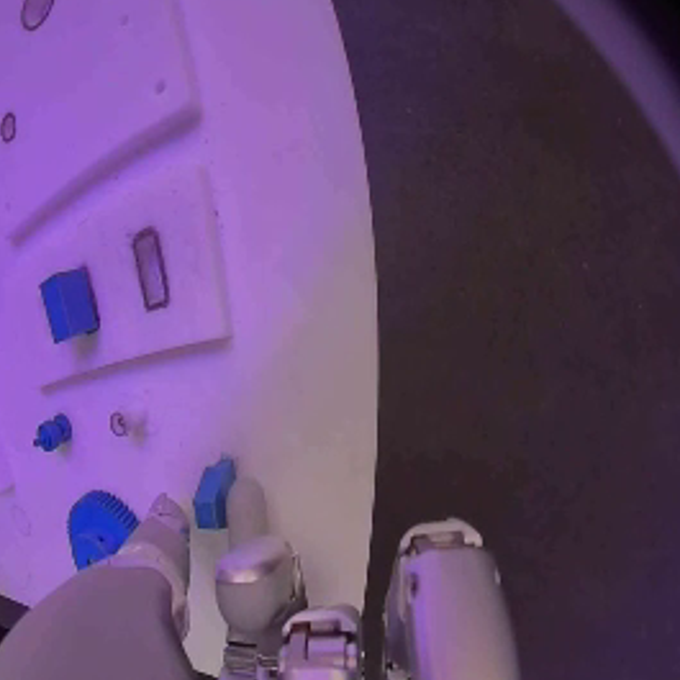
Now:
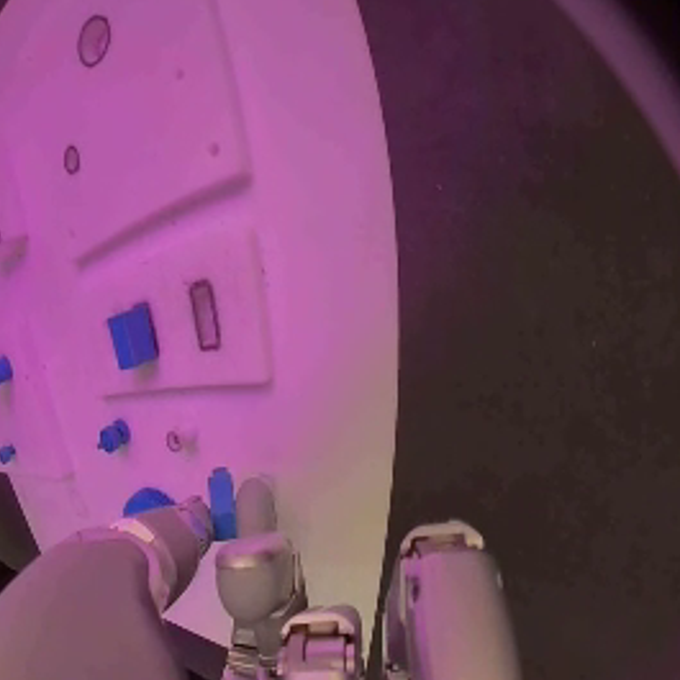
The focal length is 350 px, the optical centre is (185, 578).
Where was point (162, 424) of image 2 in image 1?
[106, 407]
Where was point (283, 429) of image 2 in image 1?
[245, 396]
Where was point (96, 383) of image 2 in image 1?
[33, 372]
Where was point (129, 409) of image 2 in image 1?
[70, 397]
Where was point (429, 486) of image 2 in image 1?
[420, 447]
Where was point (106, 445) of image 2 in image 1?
[44, 442]
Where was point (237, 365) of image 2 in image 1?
[189, 322]
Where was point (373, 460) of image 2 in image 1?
[353, 420]
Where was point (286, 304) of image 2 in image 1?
[244, 246]
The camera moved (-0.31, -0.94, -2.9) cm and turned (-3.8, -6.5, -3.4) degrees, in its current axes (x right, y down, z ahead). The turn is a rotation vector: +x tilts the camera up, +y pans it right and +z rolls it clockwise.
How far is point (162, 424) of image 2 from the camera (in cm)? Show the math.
Same point in image 1: (106, 407)
Lens distortion: too large to triangulate
Estimated depth ≈ 19.1 cm
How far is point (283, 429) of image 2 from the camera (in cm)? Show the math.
Same point in image 1: (245, 396)
Lens distortion: too large to triangulate
Estimated depth ≈ 15.0 cm
